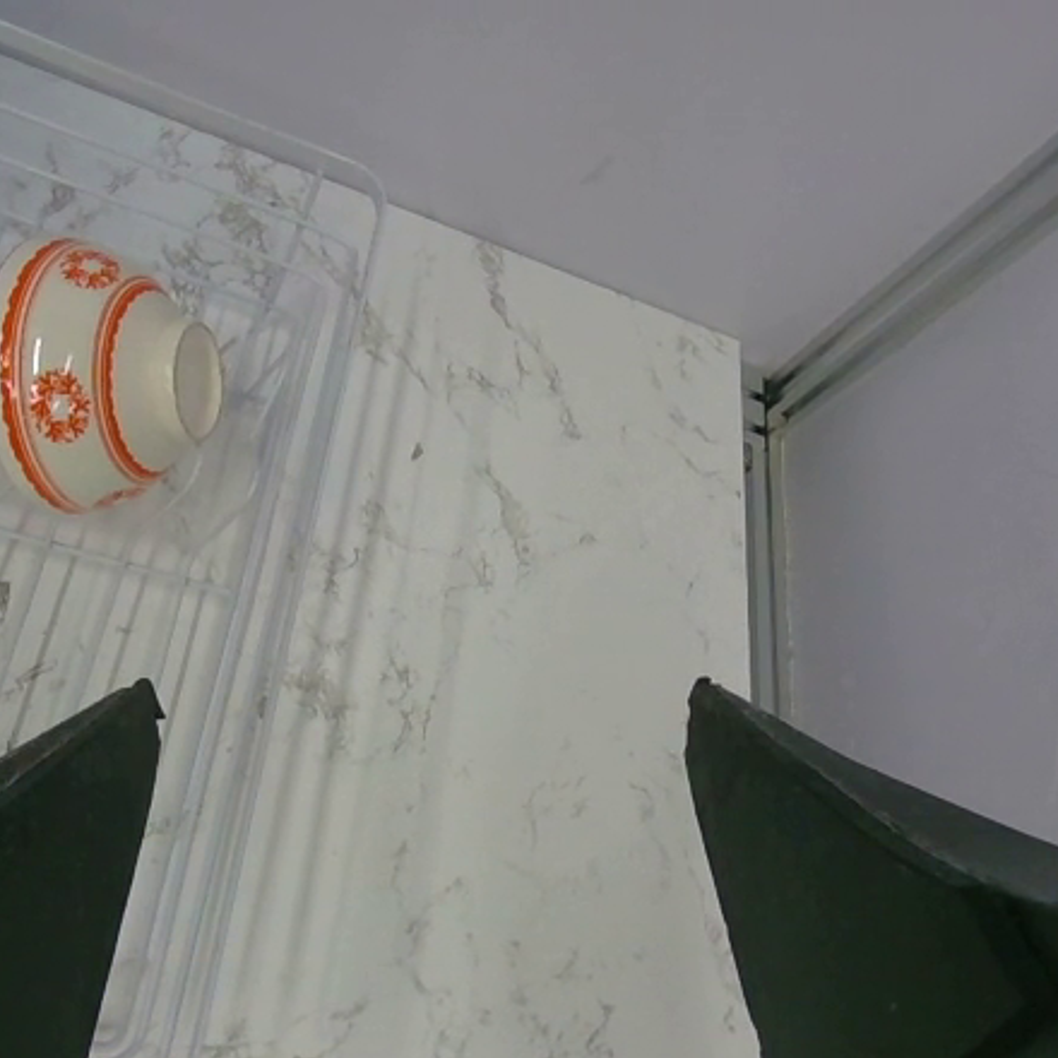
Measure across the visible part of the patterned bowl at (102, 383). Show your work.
Physical span ~ 9.2 cm
Opposite edges: (5, 464), (159, 286)
Span in pixels = sqrt((159 - 5)**2 + (464 - 286)**2) = 235 px
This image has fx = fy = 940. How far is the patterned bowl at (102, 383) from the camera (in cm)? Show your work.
Distance from the camera = focal length * physical span / span in pixels = 940 * 9.2 / 235 = 36.8 cm
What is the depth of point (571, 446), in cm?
57.3
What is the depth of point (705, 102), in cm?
50.8
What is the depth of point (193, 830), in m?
0.410
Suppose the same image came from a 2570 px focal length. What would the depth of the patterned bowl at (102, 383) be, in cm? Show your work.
Distance from the camera = focal length * physical span / span in pixels = 2570 * 9.2 / 235 = 100.6 cm
